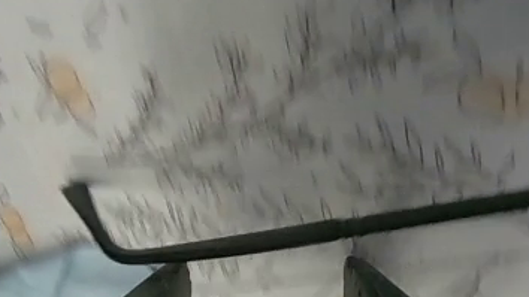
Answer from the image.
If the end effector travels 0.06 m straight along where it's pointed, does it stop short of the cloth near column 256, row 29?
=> no
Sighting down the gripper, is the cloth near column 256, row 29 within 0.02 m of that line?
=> no
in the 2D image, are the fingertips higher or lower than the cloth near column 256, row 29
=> lower
